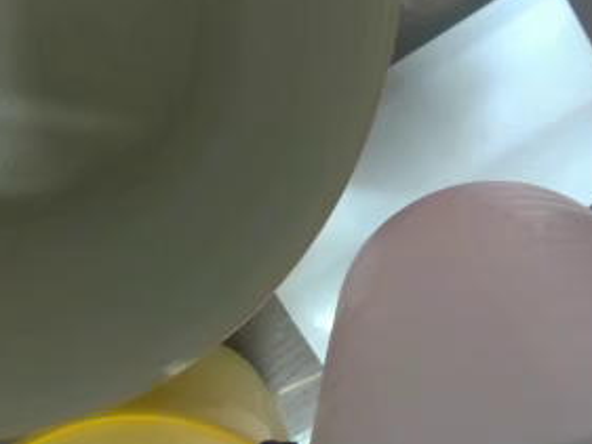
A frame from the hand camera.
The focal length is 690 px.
(1) From the spot at (91, 108), how far is the spot at (567, 184) (millimeters)?
Solution: 147 mm
(2) Find the depth of the spot at (83, 38). Give it in millimeters.
Solution: 181 mm
(3) When you look at this picture and think about how far things are from the camera, which would you say is nearer, the spot at (190, 402) or the spot at (354, 177)?
Solution: the spot at (190, 402)
(4) Which one is closer to the lens, the spot at (3, 352) or the spot at (91, 108), in this image?
Solution: the spot at (3, 352)
